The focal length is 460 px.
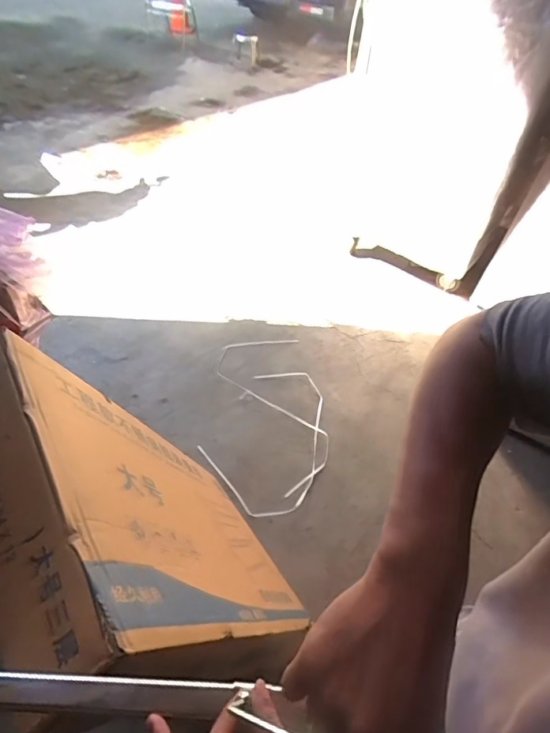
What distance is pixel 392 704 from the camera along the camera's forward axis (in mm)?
249

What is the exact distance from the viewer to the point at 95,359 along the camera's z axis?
1944 mm

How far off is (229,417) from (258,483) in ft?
0.968

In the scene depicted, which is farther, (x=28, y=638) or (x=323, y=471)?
(x=323, y=471)

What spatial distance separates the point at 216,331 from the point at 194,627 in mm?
1566

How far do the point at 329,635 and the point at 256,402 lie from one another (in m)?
1.579

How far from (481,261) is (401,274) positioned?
1.671 ft

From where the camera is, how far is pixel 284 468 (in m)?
1.697

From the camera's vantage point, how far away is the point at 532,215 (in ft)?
6.493

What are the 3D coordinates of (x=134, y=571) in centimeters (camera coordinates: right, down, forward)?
(-17.7, 25.9, 57.8)

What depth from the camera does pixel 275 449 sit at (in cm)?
173.7

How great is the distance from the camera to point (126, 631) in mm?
477

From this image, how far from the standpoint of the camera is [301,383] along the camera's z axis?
6.365 ft

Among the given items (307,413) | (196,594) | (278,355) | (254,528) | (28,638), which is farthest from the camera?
(278,355)

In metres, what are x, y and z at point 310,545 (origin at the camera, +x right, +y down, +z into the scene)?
(0.110, 0.561, 1.434)

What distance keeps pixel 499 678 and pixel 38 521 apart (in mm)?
509

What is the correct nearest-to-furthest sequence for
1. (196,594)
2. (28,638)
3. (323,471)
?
1. (28,638)
2. (196,594)
3. (323,471)

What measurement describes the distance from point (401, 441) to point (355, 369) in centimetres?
41.8

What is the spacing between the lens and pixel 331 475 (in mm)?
1610

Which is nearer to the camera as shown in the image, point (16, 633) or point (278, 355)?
point (16, 633)

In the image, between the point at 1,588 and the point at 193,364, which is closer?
the point at 1,588

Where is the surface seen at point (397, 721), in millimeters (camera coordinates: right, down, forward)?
(66, 191, 246)

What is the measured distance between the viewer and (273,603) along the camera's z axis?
3.317 ft
